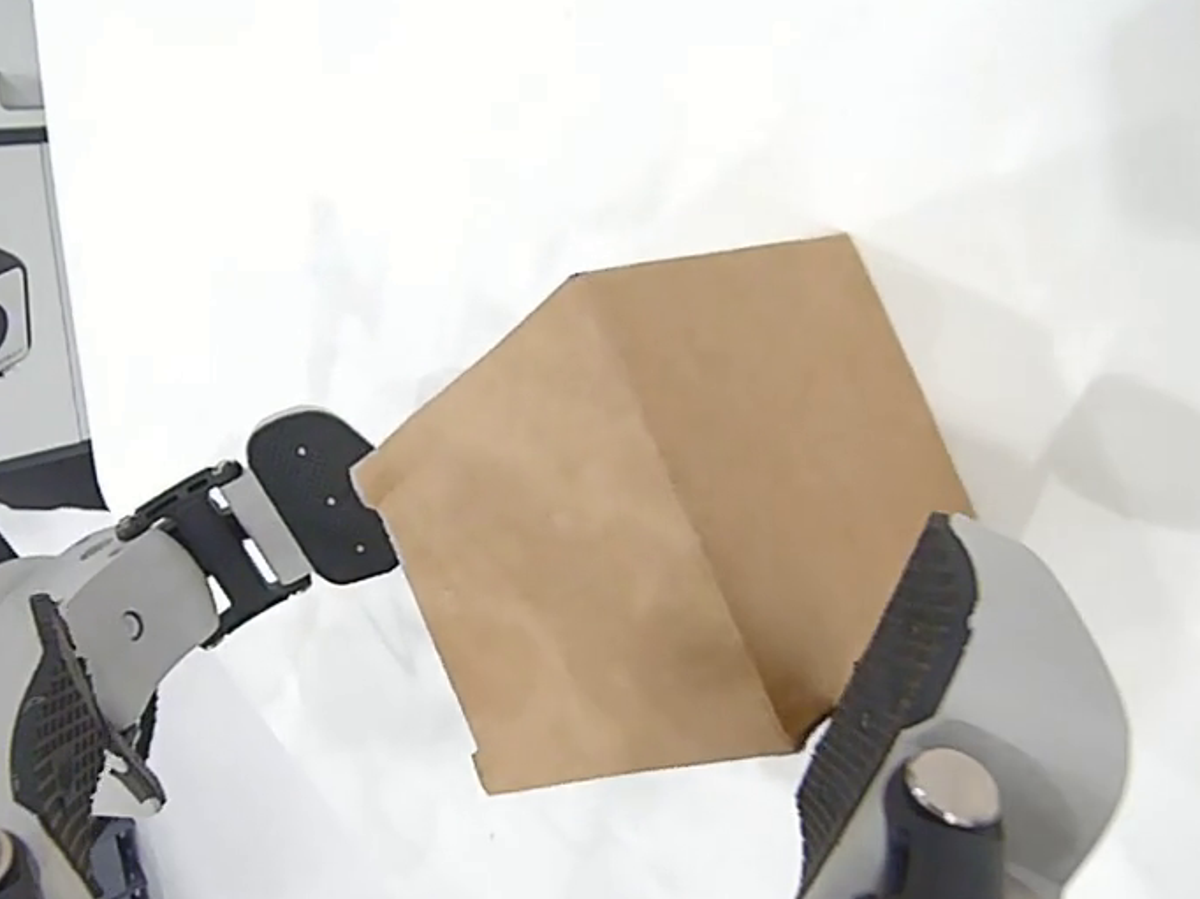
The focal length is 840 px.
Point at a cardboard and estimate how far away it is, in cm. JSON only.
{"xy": [660, 519], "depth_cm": 13.6}
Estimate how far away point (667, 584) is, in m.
0.139
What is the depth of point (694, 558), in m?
0.134
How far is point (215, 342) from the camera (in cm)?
42.8
